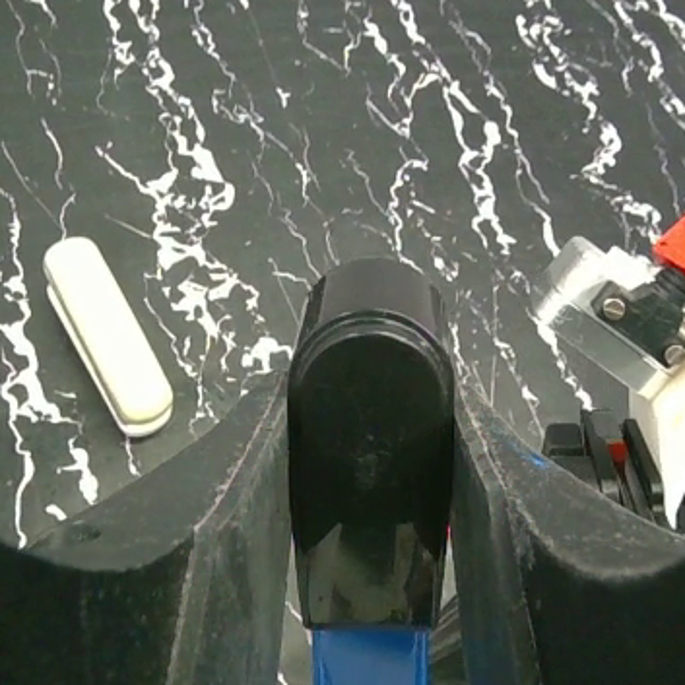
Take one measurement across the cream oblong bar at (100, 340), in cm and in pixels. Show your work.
True span ~ 3.5 cm
Opposite edges: (78, 352), (136, 321)
Span in the image = sqrt((136 - 78)**2 + (352 - 321)**2) = 66 px
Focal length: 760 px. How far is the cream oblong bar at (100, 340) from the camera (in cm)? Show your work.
Depth = focal length * true span / span in the image = 760 * 3.5 / 66 = 40.3 cm
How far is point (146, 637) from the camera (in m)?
0.053
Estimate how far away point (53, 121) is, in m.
0.482
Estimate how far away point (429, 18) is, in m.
0.620
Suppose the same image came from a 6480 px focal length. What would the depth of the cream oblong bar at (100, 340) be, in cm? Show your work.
Depth = focal length * true span / span in the image = 6480 * 3.5 / 66 = 343.6 cm
